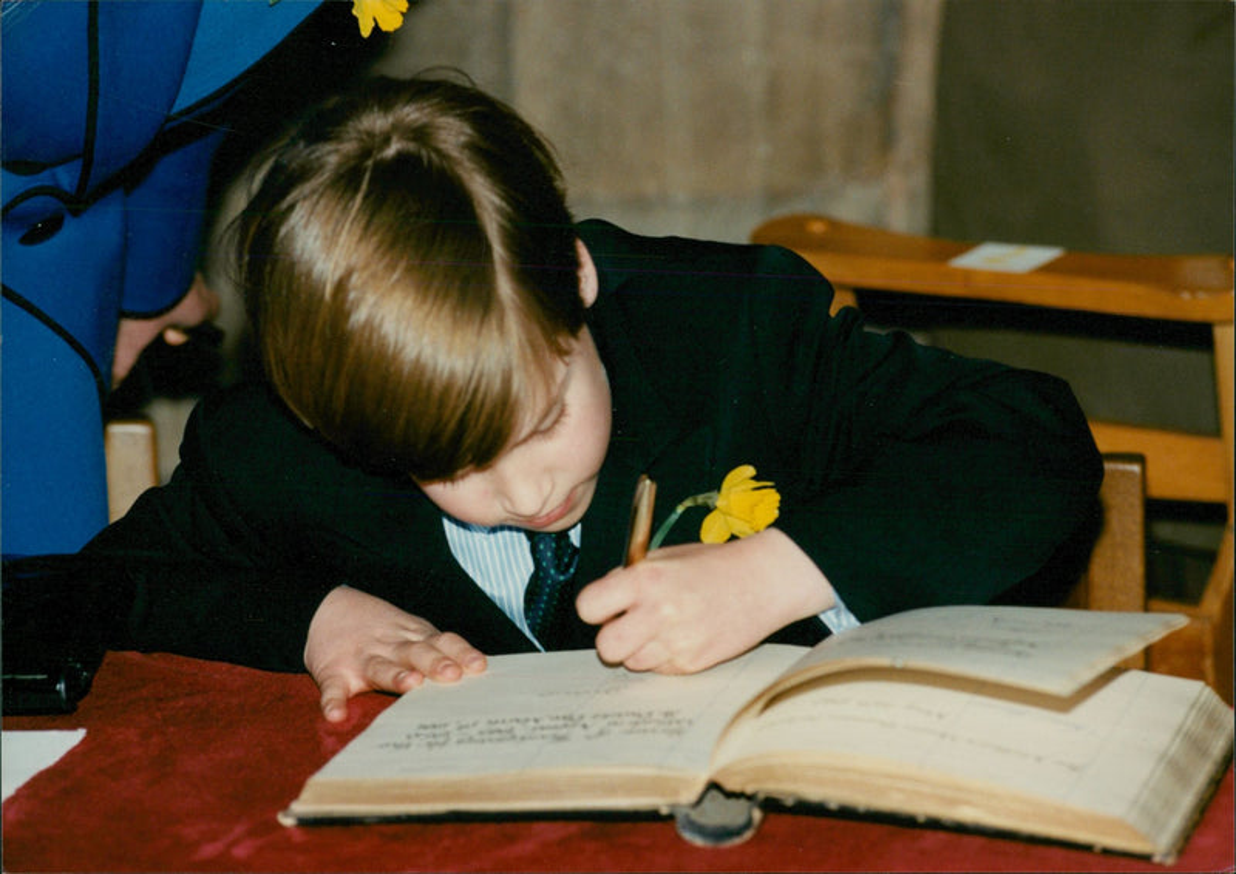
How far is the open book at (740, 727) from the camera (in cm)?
134.0
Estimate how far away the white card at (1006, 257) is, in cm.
231.1
